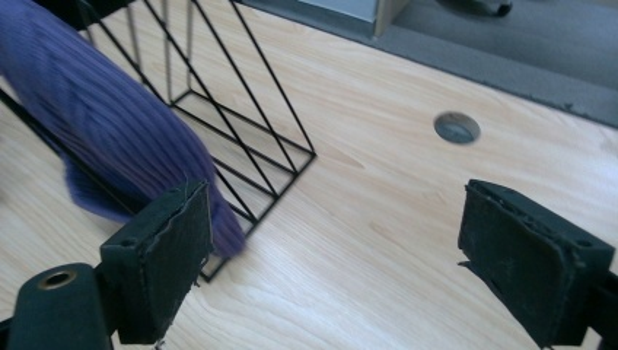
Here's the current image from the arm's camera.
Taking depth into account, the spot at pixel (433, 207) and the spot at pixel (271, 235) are 6 in apart.
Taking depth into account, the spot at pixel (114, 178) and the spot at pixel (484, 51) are 61 in apart.
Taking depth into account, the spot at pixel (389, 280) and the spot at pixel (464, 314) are 2 in apart.
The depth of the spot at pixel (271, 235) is 11 in.
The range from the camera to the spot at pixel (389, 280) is 10 in.
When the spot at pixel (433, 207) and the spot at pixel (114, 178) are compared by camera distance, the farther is the spot at pixel (433, 207).
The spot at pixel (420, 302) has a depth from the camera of 10 in.
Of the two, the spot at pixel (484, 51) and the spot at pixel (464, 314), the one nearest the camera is the spot at pixel (464, 314).
